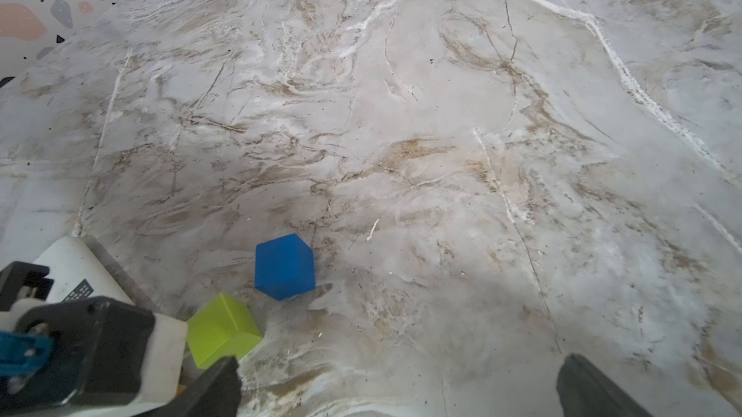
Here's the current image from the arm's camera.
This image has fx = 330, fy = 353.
<question>Sweeping your gaze down the frame from its upper edge, which would you notice first, the solid blue cube at column 283, row 256 or the lime green cube at column 224, row 333?</question>
<answer>the solid blue cube</answer>
<question>If the gripper's lateral error is its position minus the lime green cube at column 224, row 333's, with rightward positive in the camera view, is that error positive or negative?</question>
<answer>positive</answer>
